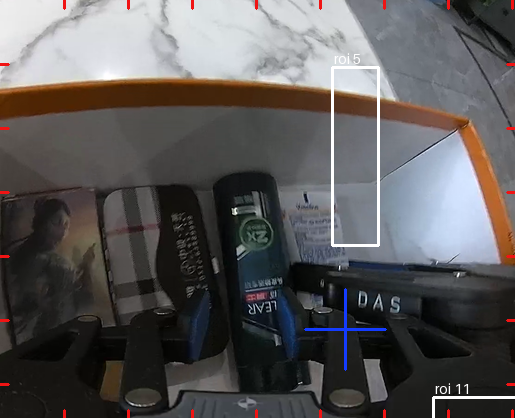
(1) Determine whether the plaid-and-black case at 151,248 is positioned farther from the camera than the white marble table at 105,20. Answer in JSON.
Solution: {"estimate": false}
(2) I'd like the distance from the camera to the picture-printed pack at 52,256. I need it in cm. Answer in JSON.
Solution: {"estimate_cm": 16.0}
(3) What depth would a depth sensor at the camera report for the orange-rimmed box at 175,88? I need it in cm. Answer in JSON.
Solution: {"estimate_cm": 12.3}
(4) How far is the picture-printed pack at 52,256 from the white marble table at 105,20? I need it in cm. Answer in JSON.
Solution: {"estimate_cm": 22.0}
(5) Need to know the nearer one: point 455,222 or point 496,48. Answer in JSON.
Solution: {"estimate": "point 455,222"}
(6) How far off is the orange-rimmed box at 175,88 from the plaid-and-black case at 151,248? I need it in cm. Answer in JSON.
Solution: {"estimate_cm": 9.8}
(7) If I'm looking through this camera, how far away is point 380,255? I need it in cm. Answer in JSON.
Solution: {"estimate_cm": 28.0}
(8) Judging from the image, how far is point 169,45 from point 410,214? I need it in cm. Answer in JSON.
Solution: {"estimate_cm": 25.2}
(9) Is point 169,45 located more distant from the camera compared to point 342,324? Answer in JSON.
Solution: {"estimate": true}
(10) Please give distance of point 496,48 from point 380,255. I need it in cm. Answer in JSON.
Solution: {"estimate_cm": 302.7}
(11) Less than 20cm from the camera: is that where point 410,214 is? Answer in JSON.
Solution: {"estimate": false}
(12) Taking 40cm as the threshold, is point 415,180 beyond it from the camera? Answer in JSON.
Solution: {"estimate": false}
